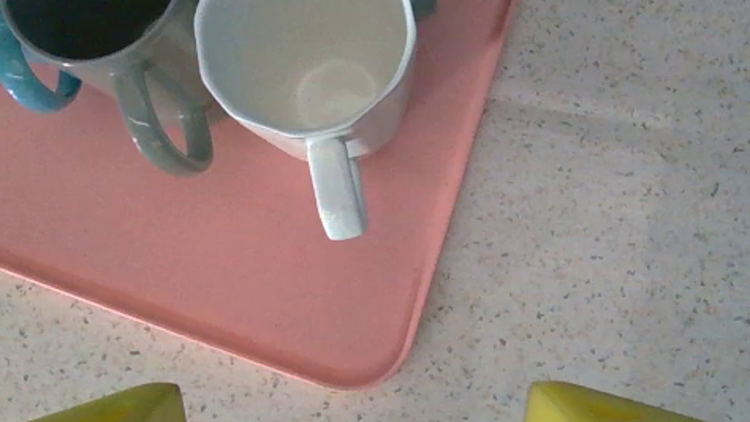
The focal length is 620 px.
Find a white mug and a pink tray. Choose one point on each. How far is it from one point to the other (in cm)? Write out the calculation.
White mug: pixel (307, 54), depth ≈ 31.6 cm
Pink tray: pixel (220, 256), depth ≈ 33.5 cm
Gap across the image ≈ 11.6 cm
Depth gap = 33.5 − 31.6 = 1.9 cm
Straight-line distance = √(gap across the image² + depth gap²) = √(11.6² + 1.9²) = 11.8 cm
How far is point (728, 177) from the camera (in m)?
0.312
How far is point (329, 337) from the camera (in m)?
0.321
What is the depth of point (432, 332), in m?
0.318
